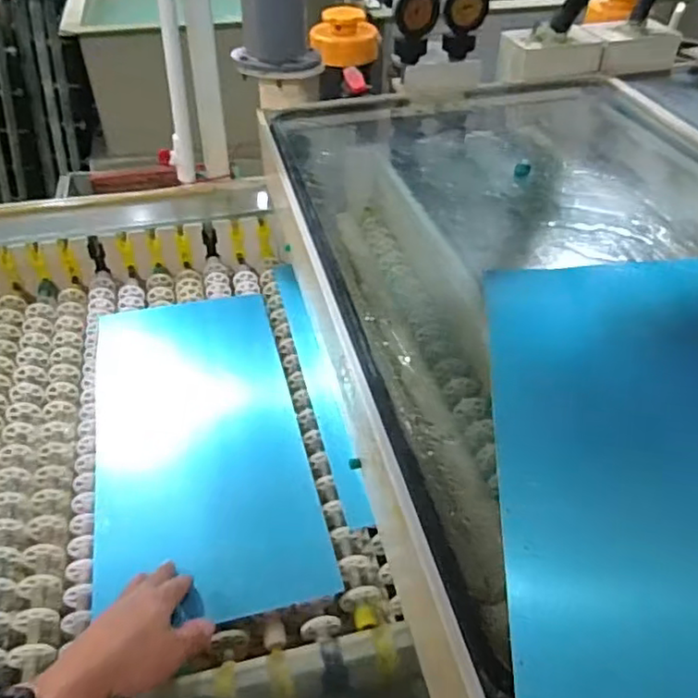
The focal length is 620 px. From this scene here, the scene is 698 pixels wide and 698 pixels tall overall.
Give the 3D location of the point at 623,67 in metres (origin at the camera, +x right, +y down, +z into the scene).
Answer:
(0.520, -0.532, 1.178)

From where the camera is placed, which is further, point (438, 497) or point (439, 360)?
point (439, 360)

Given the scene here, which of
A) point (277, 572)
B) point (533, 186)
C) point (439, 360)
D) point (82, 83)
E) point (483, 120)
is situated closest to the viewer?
point (277, 572)

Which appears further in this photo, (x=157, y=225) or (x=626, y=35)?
(x=626, y=35)

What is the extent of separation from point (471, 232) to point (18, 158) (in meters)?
2.189

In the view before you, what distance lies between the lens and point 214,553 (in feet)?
2.155

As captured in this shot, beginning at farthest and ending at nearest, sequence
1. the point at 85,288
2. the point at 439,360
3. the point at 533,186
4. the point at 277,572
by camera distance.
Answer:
the point at 85,288 > the point at 533,186 > the point at 439,360 > the point at 277,572

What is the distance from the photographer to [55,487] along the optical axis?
0.732 m

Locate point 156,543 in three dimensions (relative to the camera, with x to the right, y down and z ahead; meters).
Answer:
(-0.207, 0.209, 0.660)

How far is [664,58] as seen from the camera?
116.9 centimetres

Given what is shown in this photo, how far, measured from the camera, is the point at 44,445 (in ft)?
2.543

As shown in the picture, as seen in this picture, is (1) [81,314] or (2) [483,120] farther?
(2) [483,120]

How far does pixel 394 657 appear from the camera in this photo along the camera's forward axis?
20.88 inches

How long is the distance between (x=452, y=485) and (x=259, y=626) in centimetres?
24.2

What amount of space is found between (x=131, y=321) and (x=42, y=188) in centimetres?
193.4

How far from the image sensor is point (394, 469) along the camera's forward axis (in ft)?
1.658

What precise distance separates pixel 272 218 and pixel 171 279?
202mm

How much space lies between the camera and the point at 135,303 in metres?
0.986

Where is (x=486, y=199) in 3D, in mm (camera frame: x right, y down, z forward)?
(199, -217, 896)

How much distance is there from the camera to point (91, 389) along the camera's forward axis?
836mm

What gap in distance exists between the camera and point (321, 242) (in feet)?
2.424

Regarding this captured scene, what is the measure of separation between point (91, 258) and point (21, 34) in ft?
5.524

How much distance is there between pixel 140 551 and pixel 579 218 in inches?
27.54
